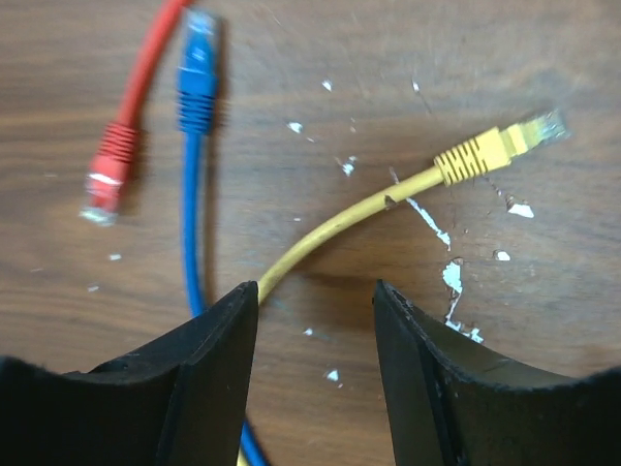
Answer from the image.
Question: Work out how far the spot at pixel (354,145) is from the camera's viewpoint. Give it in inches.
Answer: 6.1

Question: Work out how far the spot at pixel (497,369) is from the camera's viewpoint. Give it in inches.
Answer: 2.8

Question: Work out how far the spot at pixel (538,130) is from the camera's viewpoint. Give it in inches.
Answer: 5.5

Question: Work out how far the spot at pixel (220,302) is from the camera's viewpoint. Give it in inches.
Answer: 4.7

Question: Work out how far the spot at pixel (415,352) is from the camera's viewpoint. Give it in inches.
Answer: 3.3

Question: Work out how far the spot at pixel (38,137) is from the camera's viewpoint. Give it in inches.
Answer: 7.3

